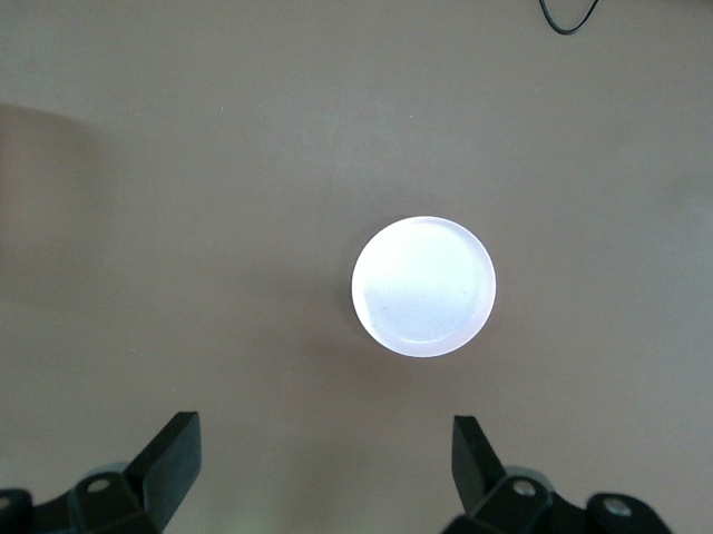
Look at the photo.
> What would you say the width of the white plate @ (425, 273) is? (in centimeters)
It measures about 18.5 cm.
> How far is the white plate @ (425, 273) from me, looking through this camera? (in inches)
Around 22.3 in.
